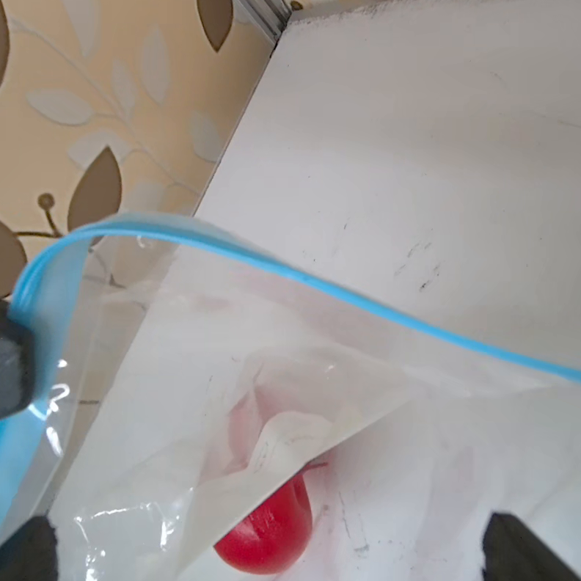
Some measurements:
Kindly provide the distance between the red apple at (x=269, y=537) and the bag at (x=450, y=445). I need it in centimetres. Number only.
12.1
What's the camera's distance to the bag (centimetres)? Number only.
30.4
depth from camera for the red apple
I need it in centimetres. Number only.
28.1
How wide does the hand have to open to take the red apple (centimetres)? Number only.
3.7
